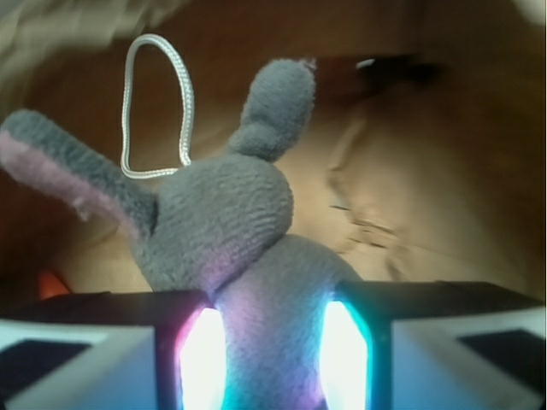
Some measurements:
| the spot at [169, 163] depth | 175 millimeters |
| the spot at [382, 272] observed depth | 140 millimeters |
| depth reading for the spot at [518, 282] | 123 millimeters |
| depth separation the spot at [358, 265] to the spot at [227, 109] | 23 millimeters |
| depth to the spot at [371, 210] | 145 millimeters |
